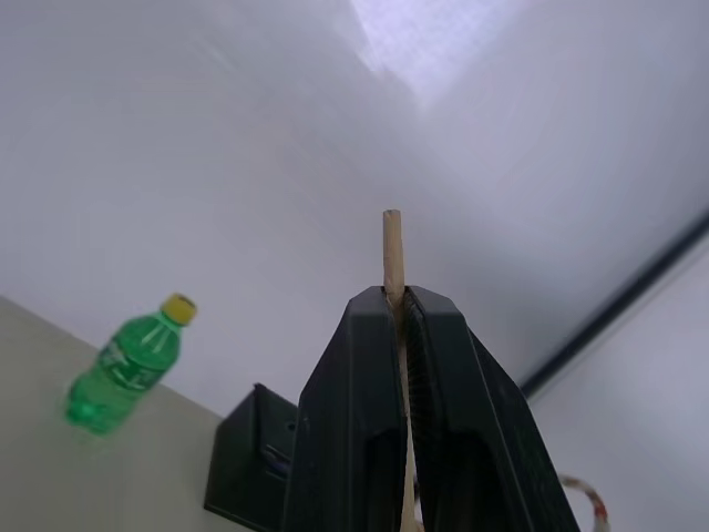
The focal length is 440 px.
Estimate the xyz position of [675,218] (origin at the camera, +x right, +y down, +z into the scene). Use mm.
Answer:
(615, -99, 830)

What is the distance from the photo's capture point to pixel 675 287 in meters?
0.828

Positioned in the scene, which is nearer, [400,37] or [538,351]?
[400,37]

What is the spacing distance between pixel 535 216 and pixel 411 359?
782 mm

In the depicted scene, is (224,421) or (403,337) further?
(224,421)

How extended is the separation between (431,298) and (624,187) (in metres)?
0.866

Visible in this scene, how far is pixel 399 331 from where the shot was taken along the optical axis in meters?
0.090

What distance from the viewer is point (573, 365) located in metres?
0.861

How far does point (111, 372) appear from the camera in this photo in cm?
43.3

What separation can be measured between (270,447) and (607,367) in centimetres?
69.7

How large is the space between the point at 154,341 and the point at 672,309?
0.907 m

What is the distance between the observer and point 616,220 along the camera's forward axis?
80.8 centimetres

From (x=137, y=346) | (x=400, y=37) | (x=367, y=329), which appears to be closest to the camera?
(x=367, y=329)

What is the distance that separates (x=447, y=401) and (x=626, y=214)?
0.900 m

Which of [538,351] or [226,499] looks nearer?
[226,499]

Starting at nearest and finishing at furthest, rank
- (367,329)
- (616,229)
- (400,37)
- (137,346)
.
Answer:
(367,329)
(137,346)
(400,37)
(616,229)

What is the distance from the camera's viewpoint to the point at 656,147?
79.1cm

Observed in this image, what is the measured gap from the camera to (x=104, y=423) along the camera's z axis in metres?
0.456

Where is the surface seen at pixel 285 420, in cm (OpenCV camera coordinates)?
(-8.5, 18.6, 54.2)

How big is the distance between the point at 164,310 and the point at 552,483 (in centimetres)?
44.5

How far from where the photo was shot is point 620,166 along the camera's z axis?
78.4 cm

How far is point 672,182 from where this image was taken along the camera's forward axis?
0.806 meters

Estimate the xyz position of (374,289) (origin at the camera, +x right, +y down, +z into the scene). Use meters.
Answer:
(0.005, 0.004, 0.095)
